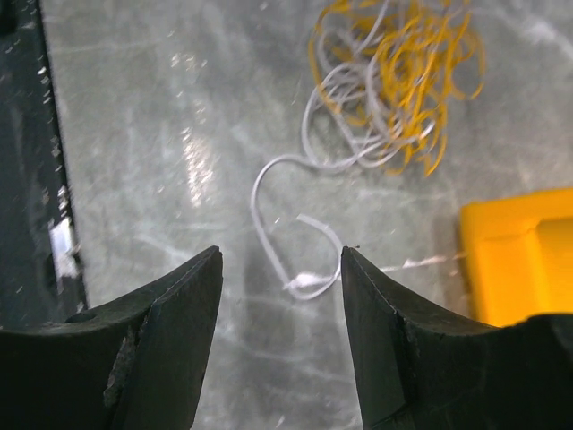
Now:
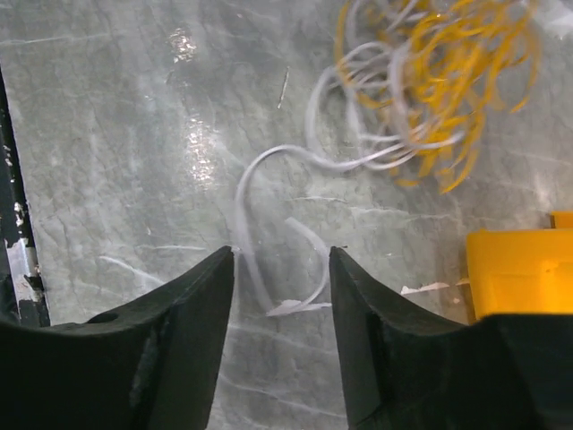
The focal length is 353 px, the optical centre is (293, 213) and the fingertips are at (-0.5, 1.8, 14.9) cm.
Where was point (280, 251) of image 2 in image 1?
[295, 229]
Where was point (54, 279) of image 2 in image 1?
[92, 256]
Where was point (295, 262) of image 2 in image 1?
[309, 240]
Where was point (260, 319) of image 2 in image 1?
[278, 291]
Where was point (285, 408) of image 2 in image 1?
[301, 373]
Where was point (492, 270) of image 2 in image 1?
[484, 235]
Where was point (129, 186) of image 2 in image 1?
[161, 172]
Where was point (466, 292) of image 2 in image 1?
[462, 265]
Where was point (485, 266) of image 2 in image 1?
[477, 232]
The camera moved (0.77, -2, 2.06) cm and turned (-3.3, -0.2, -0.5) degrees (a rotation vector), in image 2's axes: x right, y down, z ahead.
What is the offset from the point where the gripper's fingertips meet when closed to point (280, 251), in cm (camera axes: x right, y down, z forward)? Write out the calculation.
Match in image 1: (295, 229)
Lens distortion: small
Without the rotation = (295, 229) rotated by (3.3, 0.2, 0.5) degrees = (296, 209)
Disparity in y = 209 − 251 = -42 px
Pixels from centre = 209 − 213 = -4 px
Depth = (focal length × move down − pixels from centre × move ahead) ÷ disparity = (353 × (-2) − (-4) × 2.06) ÷ (-42) = (-706 − (-8.24)) ÷ (-42) = -697.76 ÷ (-42) = 16.6 cm
Right of the camera = (x − centre x) × depth ÷ focal length = (280 − 293) × 16.6 ÷ 353 = -0.6 cm
Down from the camera = (y − centre y) × depth ÷ focal length = (251 − 213) × 16.6 ÷ 353 = 1.8 cm
Offset = (right, down, depth) − fingertips = (-0.6, 1.8, 16.6) − (-0.5, 1.8, 14.9) = (-0.1, 0.0, 1.7) cm
Between the fingers? maybe
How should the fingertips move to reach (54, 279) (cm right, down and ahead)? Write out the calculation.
Match in image 1: (92, 256)
Lens distortion: small
Without the rotation = (92, 256) rotated by (3.3, 0.2, 0.5) degrees = (94, 234)
Disparity in y = 234 − 279 = -45 px
Pixels from centre = 234 − 213 = 21 px
Depth = (focal length × move down − pixels from centre × move ahead) ÷ disparity = (353 × (-2) − 21 × 2.06) ÷ (-45) = (-706 − 43.26) ÷ (-45) = -749.26 ÷ (-45) = 16.7 cm
Right of the camera ≈ -11.5 cm
Down from the camera ≈ 3.1 cm
Offset = (right, down, depth) − fingertips = (-11.5, 3.1, 16.7) − (-0.5, 1.8, 14.9) = (-11.0, 1.3, 1.8) cm
Between the fingers? no
